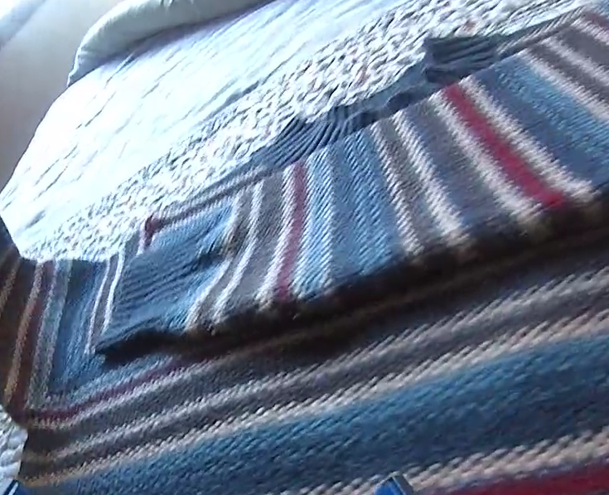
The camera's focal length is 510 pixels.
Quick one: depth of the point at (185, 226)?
37.7 centimeters

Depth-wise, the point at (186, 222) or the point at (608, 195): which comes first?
The point at (608, 195)

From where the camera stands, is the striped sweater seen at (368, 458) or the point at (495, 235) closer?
The striped sweater seen at (368, 458)

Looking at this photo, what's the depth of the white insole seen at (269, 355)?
Can't see any white insole

